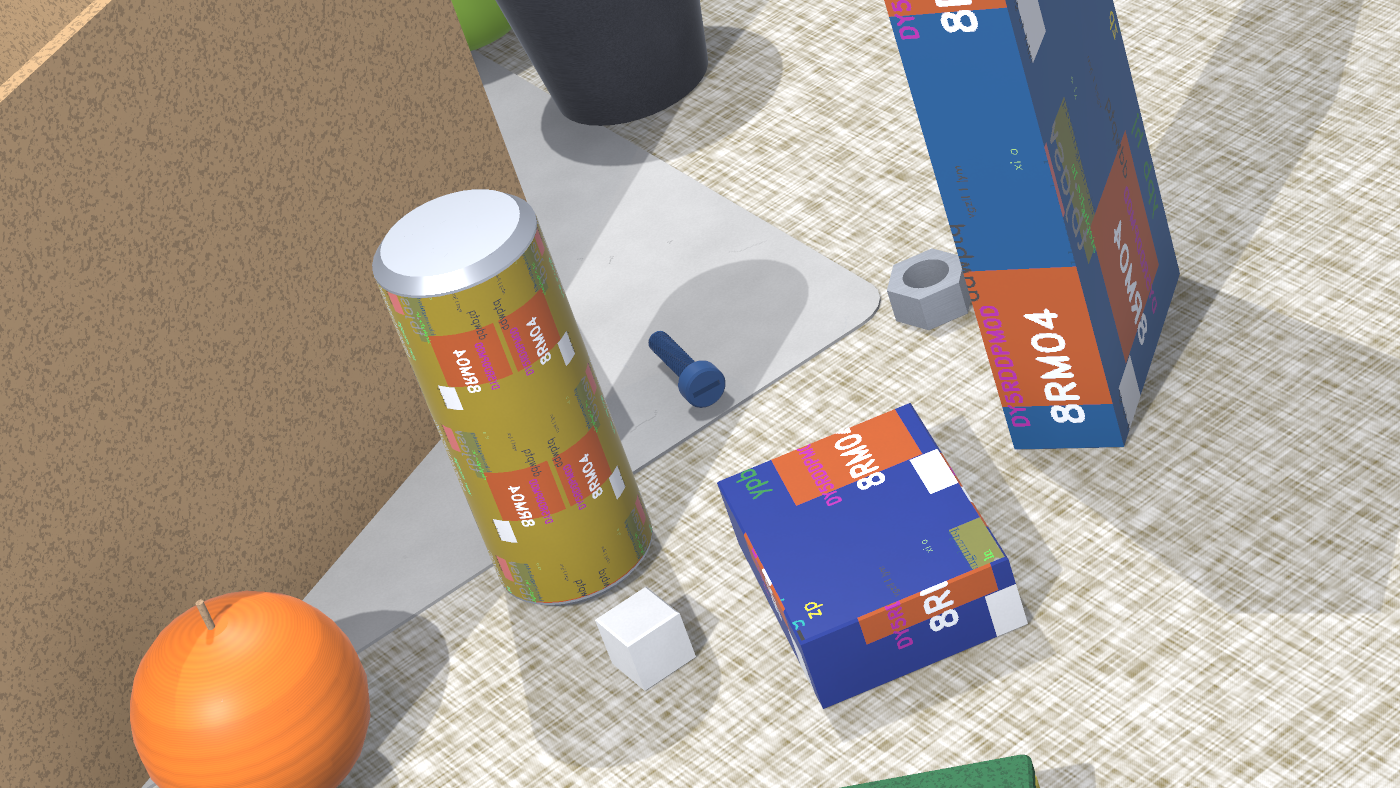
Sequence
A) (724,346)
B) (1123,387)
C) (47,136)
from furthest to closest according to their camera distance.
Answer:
(724,346) → (1123,387) → (47,136)

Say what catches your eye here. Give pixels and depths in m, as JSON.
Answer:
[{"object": "can", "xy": [514, 395], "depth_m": 1.047}, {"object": "cube", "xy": [645, 638], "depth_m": 1.049}]

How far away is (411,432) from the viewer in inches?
46.53

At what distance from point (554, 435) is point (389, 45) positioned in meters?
0.169

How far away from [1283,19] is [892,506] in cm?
31.5

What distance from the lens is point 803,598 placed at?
102.7 centimetres

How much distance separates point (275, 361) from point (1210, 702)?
333mm

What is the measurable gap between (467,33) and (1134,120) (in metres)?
0.368

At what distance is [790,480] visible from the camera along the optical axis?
1076mm

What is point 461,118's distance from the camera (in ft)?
3.889

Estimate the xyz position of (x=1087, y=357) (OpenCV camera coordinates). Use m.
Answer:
(0.122, -0.011, 1.067)

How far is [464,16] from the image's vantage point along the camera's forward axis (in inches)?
54.20

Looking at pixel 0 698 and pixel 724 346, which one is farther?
pixel 724 346

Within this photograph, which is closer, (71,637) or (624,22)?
(71,637)

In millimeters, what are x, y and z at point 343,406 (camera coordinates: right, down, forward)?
(-121, 4, 1150)

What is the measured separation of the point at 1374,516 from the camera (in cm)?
102.7

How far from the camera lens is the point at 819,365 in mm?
1169

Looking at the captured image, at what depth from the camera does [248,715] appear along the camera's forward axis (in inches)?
39.93
